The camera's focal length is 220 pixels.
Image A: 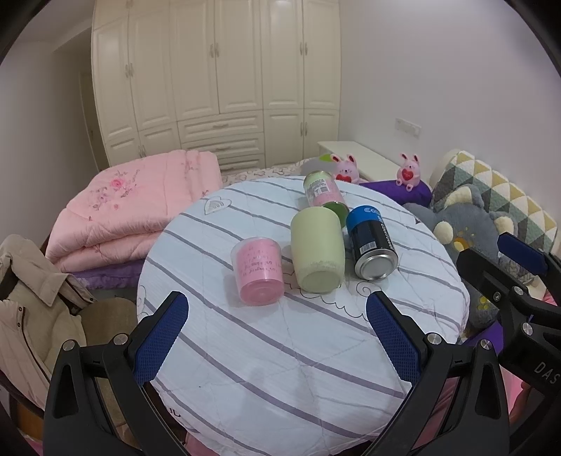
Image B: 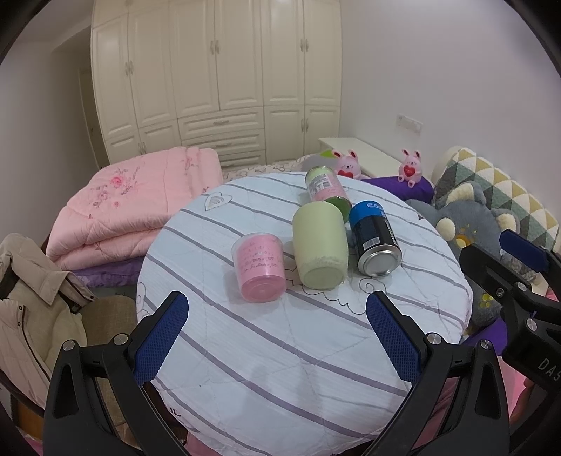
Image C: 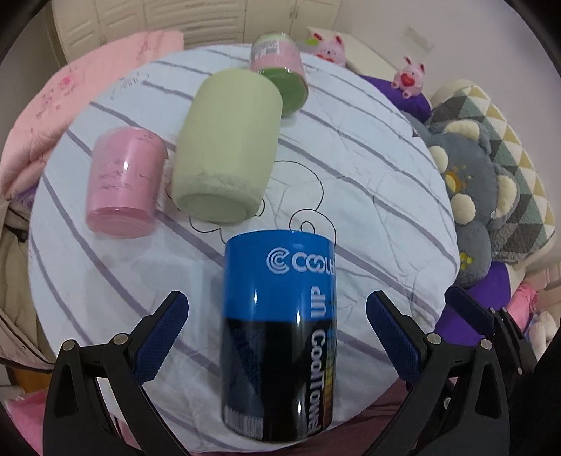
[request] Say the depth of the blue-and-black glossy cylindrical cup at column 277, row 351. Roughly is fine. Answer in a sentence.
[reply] The blue-and-black glossy cylindrical cup at column 277, row 351 is at a depth of 8 centimetres.
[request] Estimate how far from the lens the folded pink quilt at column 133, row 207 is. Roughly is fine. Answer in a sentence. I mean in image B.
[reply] The folded pink quilt at column 133, row 207 has a depth from the camera of 75 centimetres.
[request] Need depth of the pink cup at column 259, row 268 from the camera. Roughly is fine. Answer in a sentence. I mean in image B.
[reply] The scene depth at the pink cup at column 259, row 268 is 24 centimetres.
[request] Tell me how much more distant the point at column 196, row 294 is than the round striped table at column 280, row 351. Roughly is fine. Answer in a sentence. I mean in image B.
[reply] The front-to-back separation from the round striped table at column 280, row 351 back to the point at column 196, row 294 is 6 centimetres.
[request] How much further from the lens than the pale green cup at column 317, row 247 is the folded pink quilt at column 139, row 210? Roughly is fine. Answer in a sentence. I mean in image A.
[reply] Measured from the camera, the folded pink quilt at column 139, row 210 sits behind the pale green cup at column 317, row 247 by 50 centimetres.
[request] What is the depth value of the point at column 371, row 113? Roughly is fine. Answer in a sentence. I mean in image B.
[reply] The photo places the point at column 371, row 113 at a depth of 149 centimetres.
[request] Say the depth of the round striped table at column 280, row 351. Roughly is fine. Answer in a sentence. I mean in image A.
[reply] The scene depth at the round striped table at column 280, row 351 is 22 centimetres.
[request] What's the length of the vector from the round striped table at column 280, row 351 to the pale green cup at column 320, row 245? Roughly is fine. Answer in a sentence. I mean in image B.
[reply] Going straight from the round striped table at column 280, row 351 to the pale green cup at column 320, row 245 covers 13 centimetres.
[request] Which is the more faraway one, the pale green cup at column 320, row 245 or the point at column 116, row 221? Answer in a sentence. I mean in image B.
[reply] Comparing how far the pale green cup at column 320, row 245 and the point at column 116, row 221 are from the camera, the farther is the point at column 116, row 221.
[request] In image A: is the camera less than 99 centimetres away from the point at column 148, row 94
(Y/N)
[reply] N
